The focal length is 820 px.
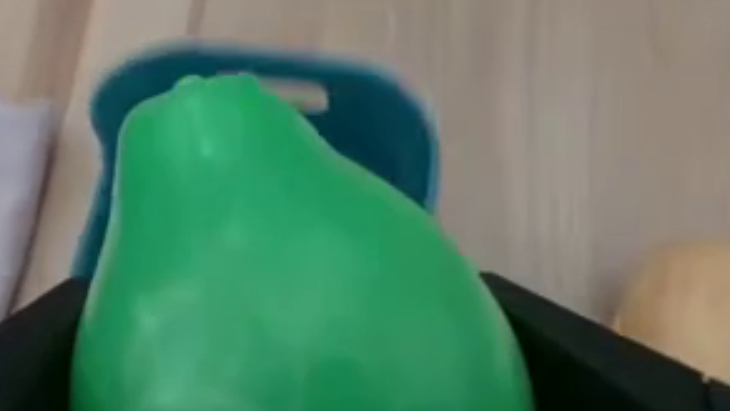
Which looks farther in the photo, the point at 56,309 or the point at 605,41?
the point at 605,41

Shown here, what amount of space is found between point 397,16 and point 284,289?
239mm

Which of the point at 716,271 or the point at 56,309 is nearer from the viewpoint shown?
the point at 56,309

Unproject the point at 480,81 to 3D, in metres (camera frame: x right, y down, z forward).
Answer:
(0.038, -0.043, 0.289)

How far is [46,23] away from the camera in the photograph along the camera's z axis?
12.06 inches

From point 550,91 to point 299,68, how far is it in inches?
3.77

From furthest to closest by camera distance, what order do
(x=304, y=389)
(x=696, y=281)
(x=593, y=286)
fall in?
(x=593, y=286) → (x=696, y=281) → (x=304, y=389)

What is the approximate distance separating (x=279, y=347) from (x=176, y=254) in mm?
14

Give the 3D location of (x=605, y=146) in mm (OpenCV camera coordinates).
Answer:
(75, -19, 280)

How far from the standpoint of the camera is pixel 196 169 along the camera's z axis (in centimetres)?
8.2

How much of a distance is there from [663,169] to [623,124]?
0.019 meters

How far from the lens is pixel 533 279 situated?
266 millimetres

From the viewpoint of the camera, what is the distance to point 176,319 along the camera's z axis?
0.072 m

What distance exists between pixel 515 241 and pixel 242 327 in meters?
0.207

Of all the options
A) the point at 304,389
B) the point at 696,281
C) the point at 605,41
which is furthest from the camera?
the point at 605,41

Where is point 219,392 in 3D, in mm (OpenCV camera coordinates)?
(-13, 16, 69)

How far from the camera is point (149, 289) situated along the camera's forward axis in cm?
7.5

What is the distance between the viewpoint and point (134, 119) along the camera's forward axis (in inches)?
3.62

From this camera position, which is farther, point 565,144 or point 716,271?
point 565,144

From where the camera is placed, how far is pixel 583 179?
277 mm

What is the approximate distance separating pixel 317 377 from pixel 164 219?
2.3cm

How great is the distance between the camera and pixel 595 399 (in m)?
0.081

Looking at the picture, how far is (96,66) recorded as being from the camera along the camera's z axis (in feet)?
0.980
